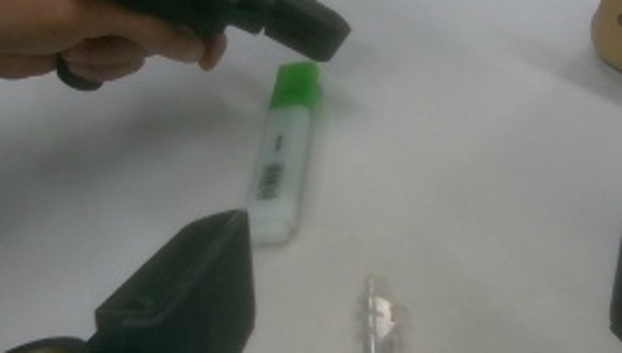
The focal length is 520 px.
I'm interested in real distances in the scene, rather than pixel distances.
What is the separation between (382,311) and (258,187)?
8.7 centimetres

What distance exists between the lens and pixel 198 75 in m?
0.358

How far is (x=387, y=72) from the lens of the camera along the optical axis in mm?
307

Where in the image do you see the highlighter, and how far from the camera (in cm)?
(277, 170), 25.7 cm

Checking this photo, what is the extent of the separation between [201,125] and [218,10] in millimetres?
95

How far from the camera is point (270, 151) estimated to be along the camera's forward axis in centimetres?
26.7

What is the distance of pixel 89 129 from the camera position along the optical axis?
34.9 cm

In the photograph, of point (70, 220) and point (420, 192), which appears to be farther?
point (70, 220)

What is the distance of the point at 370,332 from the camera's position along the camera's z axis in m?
0.200

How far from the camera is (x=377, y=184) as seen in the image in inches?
9.89

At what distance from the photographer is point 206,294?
78mm

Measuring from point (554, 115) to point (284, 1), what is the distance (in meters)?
0.146

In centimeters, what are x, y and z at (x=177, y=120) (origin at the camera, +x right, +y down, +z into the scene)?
(-7.9, -3.3, 33.1)

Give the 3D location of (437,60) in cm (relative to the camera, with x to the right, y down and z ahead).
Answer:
(7.5, -6.8, 30.2)

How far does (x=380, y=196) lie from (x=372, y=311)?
0.199 feet

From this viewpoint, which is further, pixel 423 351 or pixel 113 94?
pixel 113 94

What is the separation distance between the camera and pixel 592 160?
8.76 inches
